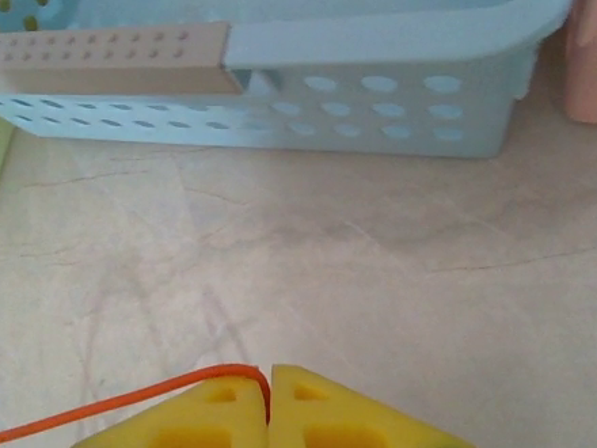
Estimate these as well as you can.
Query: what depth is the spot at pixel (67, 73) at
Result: Approx. 12 centimetres.
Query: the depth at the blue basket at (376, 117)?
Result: Approx. 15 centimetres.
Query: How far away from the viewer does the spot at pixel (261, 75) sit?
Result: Approx. 12 centimetres.
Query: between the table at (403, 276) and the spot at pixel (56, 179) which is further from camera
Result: The spot at pixel (56, 179).
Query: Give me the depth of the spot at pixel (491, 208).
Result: Approx. 17 centimetres.
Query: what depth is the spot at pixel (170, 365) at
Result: Approx. 18 centimetres.
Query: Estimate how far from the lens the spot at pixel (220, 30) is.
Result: Approx. 11 centimetres.
